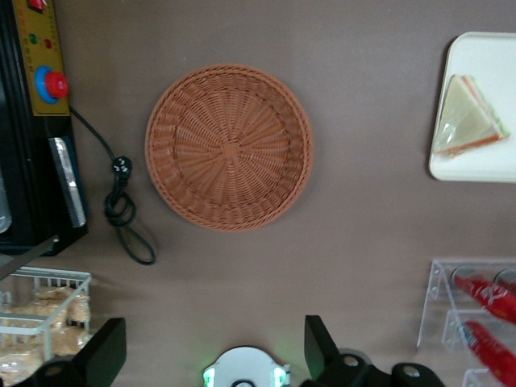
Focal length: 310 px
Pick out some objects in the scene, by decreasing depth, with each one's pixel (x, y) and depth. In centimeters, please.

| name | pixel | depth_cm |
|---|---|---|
| clear acrylic rack | [443, 347] | 71.8 |
| white robot device | [239, 366] | 70.0 |
| white wire basket | [21, 285] | 66.5 |
| plastic-wrapped bread | [67, 340] | 63.7 |
| plastic-wrapped bread | [78, 310] | 63.7 |
| wrapped triangle sandwich | [468, 122] | 59.0 |
| round wicker basket | [229, 147] | 58.9 |
| plastic-wrapped bread | [40, 307] | 58.7 |
| red soda can | [494, 298] | 57.7 |
| white square tray | [490, 58] | 56.4 |
| red soda can | [501, 362] | 53.2 |
| black yellow control box | [35, 19] | 47.4 |

